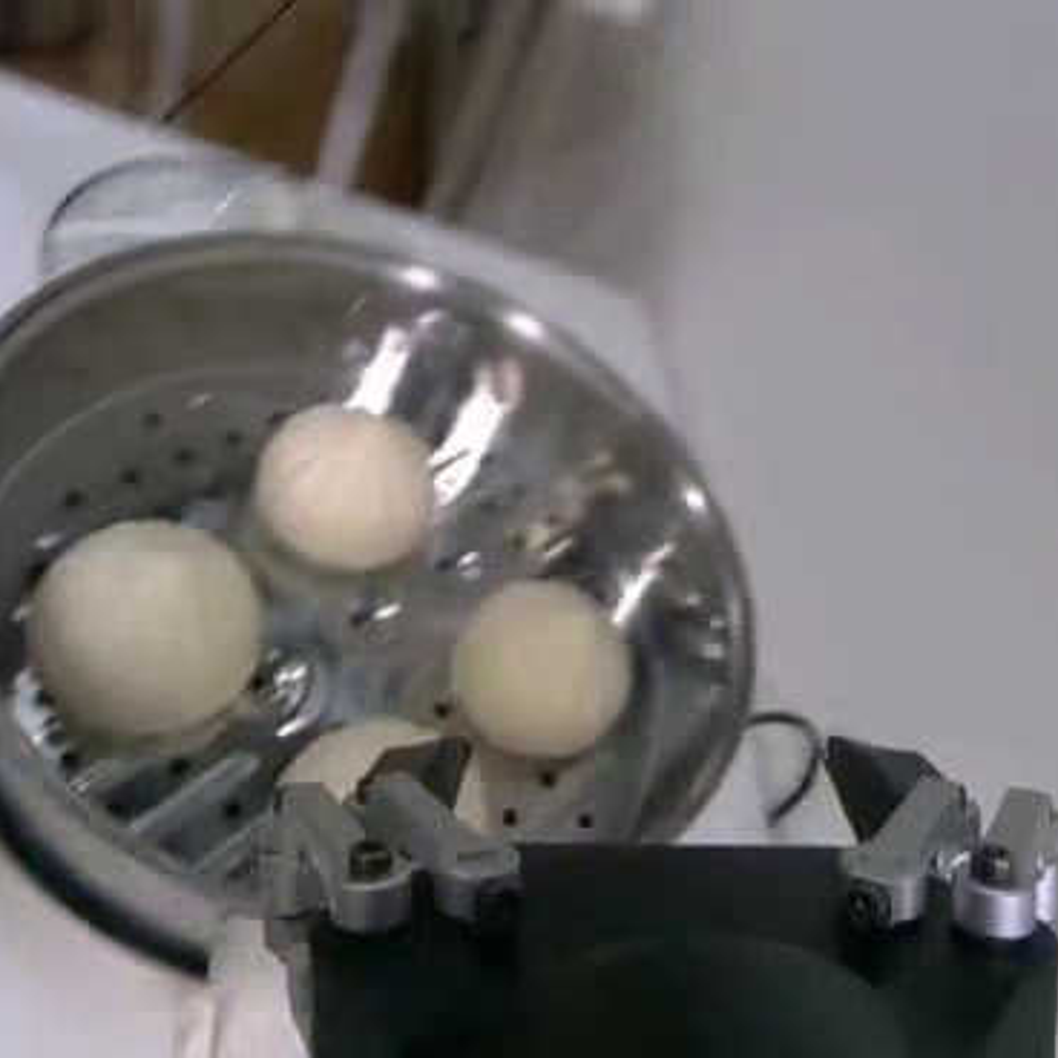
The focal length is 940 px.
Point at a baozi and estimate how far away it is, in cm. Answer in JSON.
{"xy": [343, 484], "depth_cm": 37.9}
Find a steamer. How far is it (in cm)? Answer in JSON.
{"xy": [21, 346], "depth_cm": 31.6}
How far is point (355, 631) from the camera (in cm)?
38.7
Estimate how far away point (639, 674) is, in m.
0.43
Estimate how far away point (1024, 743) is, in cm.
45.2
